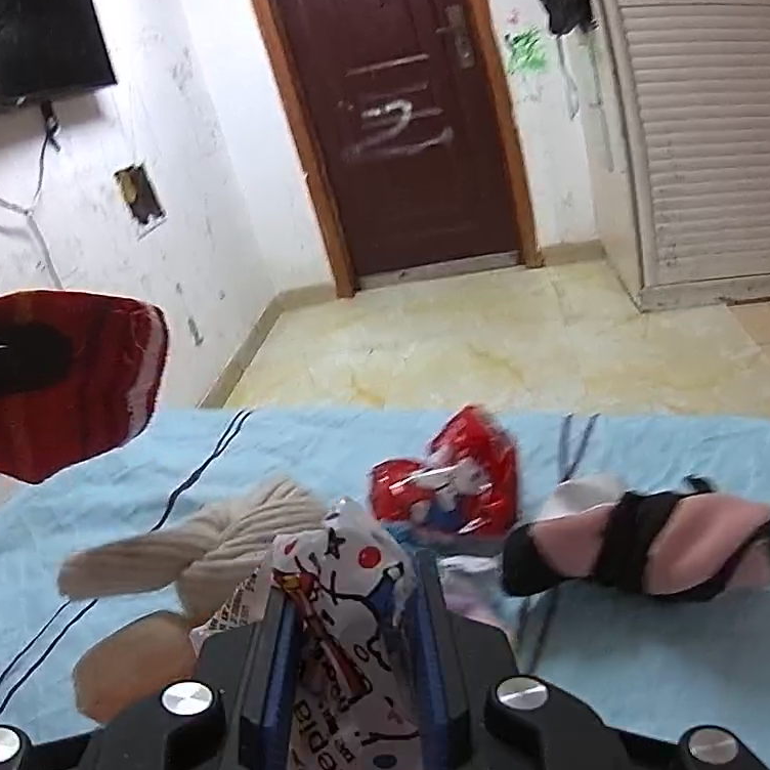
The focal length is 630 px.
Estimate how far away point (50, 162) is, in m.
1.361
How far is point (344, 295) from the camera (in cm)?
275.5
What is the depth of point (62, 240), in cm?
141.1
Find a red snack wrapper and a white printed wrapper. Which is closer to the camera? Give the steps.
Red snack wrapper: pixel (464, 489), depth ≈ 24.8 cm
White printed wrapper: pixel (345, 576), depth ≈ 10.9 cm
Depths: 10.9 < 24.8
Answer: white printed wrapper
